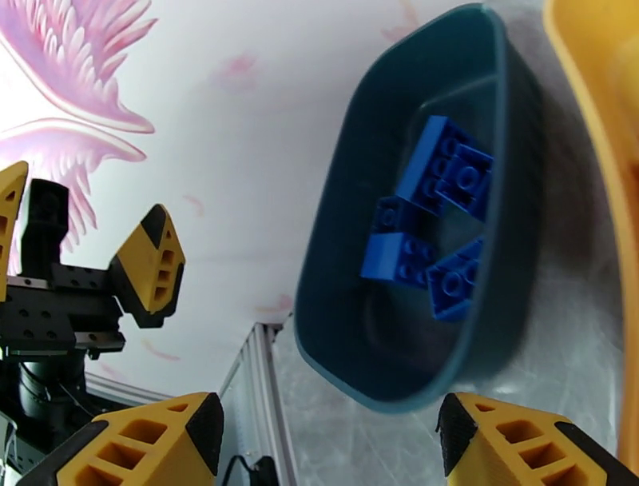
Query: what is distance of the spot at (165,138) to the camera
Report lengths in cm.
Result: The camera is 33.3 cm from the spot at (165,138).
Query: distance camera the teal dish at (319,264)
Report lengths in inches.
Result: About 10.0 in from the camera.
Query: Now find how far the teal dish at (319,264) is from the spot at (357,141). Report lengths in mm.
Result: 105 mm or so.
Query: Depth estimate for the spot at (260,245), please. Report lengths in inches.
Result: Around 17.3 in.
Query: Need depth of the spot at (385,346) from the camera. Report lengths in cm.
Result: Somewhere near 23.7 cm.
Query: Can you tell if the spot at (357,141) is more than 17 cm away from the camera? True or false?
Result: True
